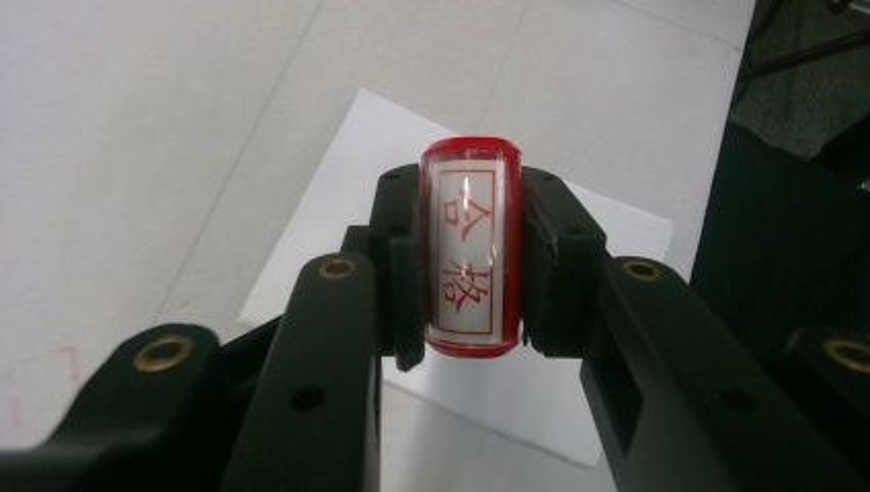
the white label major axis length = 4.0 cm.
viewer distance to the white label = 9.6 cm.
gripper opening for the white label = 1.5 cm.
